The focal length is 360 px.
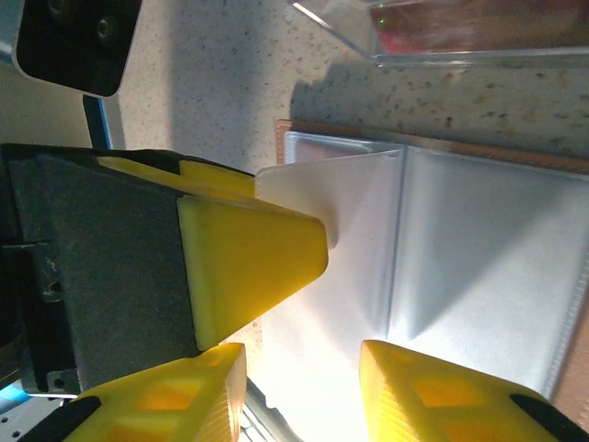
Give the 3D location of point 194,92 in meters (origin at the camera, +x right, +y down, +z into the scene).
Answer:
(-0.078, -0.102, 0.276)

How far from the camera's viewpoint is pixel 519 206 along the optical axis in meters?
0.103

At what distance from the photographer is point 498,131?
4.41 inches

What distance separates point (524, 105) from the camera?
10.5 centimetres

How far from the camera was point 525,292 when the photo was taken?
10.8 centimetres

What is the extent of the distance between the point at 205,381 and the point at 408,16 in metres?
0.131

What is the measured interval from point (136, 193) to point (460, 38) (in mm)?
108

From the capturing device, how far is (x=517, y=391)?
0.063 meters

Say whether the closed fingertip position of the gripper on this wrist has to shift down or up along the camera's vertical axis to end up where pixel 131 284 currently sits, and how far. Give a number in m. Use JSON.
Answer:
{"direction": "up", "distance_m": 0.021}

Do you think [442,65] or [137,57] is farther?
[137,57]

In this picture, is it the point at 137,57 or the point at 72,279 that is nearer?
the point at 72,279

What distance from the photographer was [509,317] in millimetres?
113

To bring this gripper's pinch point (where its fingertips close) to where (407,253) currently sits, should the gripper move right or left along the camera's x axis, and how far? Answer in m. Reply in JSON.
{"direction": "right", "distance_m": 0.041}

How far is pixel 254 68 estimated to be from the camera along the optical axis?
8.11 inches

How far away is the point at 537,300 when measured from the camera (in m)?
0.105

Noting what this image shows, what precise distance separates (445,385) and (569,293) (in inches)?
2.19

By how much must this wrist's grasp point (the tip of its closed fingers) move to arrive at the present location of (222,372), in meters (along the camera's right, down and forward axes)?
(-0.016, -0.004, -0.020)

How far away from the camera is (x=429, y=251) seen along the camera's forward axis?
131mm

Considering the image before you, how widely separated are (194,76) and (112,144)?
1.099 ft

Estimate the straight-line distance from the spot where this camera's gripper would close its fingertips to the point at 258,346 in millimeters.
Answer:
216

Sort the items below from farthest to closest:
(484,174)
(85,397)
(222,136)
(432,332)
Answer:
(222,136) > (432,332) > (484,174) > (85,397)

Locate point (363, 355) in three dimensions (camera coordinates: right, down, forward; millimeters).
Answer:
(16, 31, 85)

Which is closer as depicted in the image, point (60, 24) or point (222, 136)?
point (60, 24)

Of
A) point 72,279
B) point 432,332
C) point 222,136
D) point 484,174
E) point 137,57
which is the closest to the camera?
point 72,279

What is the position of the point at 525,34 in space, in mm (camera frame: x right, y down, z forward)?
(65, -53, 100)

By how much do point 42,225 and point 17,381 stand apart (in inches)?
2.06

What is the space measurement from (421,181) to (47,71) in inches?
4.86
